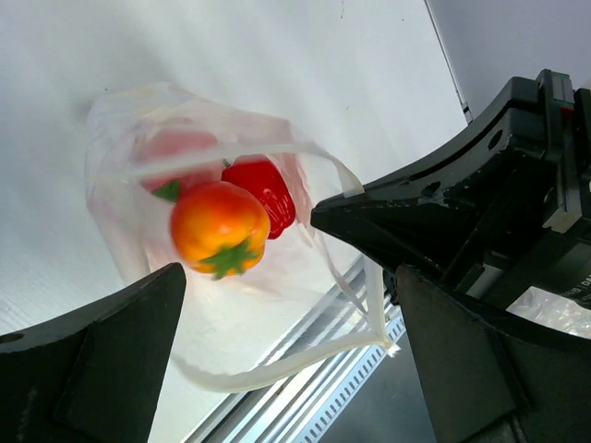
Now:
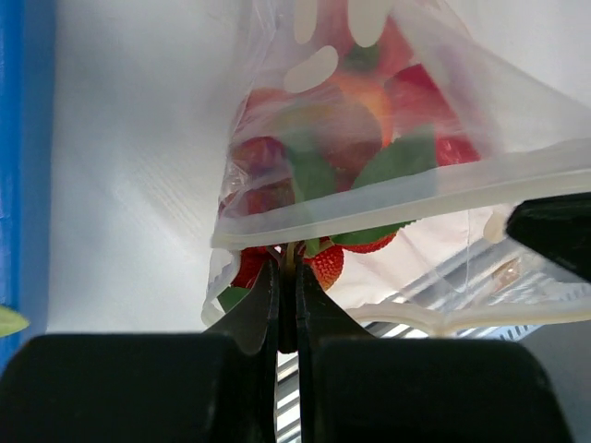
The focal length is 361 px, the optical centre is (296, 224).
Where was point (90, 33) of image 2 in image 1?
out of view
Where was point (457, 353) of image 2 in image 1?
on the gripper
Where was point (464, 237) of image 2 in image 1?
[321, 284]
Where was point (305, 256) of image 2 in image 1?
moved
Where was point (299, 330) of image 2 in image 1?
on the gripper
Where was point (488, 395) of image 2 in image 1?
on the gripper
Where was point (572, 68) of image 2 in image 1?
[364, 156]
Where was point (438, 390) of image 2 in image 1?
on the gripper
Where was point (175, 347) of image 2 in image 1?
on the gripper
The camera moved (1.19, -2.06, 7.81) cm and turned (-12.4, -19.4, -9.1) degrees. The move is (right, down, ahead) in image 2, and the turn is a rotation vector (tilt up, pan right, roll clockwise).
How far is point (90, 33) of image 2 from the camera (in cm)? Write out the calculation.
Same point in image 1: out of view, so can't triangulate
Estimated depth ≈ 26.4 cm
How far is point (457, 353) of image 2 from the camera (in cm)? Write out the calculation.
Same point in image 1: it moves with the camera, so can't triangulate
Estimated depth ≈ 3.4 cm
